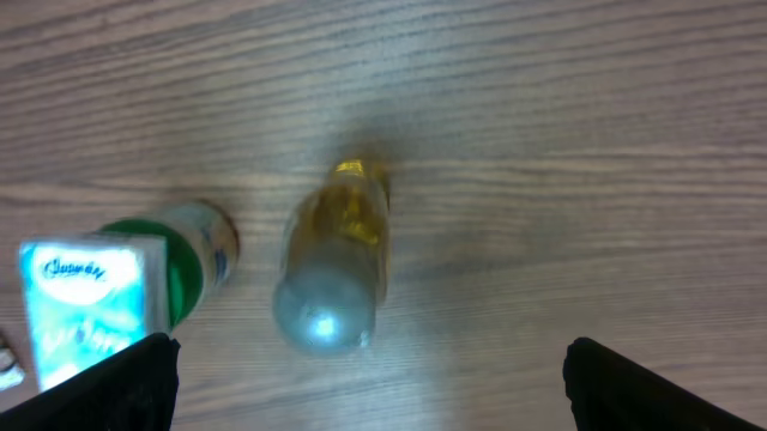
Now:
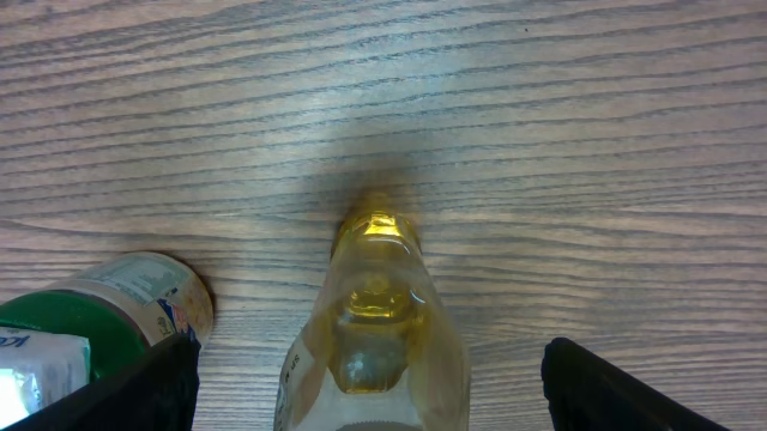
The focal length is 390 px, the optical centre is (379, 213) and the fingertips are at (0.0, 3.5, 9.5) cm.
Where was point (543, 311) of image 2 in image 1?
[485, 236]
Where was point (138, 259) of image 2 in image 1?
[181, 204]
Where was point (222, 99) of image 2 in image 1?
[235, 83]
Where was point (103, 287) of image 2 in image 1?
[164, 219]
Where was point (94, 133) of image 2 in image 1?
[142, 113]
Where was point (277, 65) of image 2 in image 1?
[275, 55]
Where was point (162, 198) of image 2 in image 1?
[194, 159]
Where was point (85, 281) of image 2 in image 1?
[151, 214]
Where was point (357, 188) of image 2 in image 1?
[340, 146]
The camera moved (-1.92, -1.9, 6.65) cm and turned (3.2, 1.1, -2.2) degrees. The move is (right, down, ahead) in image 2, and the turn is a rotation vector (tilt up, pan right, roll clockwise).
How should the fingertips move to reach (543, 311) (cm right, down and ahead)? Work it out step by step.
Same point in image 1: (485, 236)
Lens distortion: small
Without the rotation = (485, 236) rotated by (-3.2, -1.1, 2.2) degrees = (476, 262)
Shift in x = 476 - 543 = -67 px
Pixels from centre = 476 - 379 = 97 px
Depth = (focal length * move right - pixels from centre * move ahead) / shift = (390 * (-1.92) - 97 * 6.65) / (-67) = (-748.8 - 645.05) / (-67) = -1393.85 / (-67) = 20.8 cm
Right of the camera = (x - centre x) * depth / focal length = (543 - 379) * 20.8 / 390 = 8.7 cm
Down from the camera = (y - centre y) * depth / focal length = (311 - 213) * 20.8 / 390 = 5.2 cm
Offset = (right, down, depth) - fingertips = (8.7, 5.2, 20.8) - (0.0, 3.5, 9.5) = (8.7, 1.7, 11.3) cm
Would closing now pinch that exact spot? no
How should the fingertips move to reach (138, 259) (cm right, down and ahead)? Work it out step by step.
Same point in image 1: (181, 204)
Lens distortion: small
Without the rotation = (181, 204) rotated by (-3.2, -1.1, 2.2) degrees = (172, 218)
Shift in y = 218 - 259 = -41 px
Pixels from centre = 218 - 213 = 5 px
Depth = (focal length * move down - pixels from centre * move ahead) / shift = (390 * (-1.9) - 5 * 6.65) / (-41) = (-741 - 33.25) / (-41) = -774.25 / (-41) = 18.9 cm
Right of the camera = (x - centre x) * depth / focal length = (138 - 379) * 18.9 / 390 = -11.7 cm
Down from the camera = (y - centre y) * depth / focal length = (259 - 213) * 18.9 / 390 = 2.2 cm
Offset = (right, down, depth) - fingertips = (-11.7, 2.2, 18.9) - (0.0, 3.5, 9.5) = (-11.7, -1.3, 9.4) cm
Would closing now pinch that exact spot? no
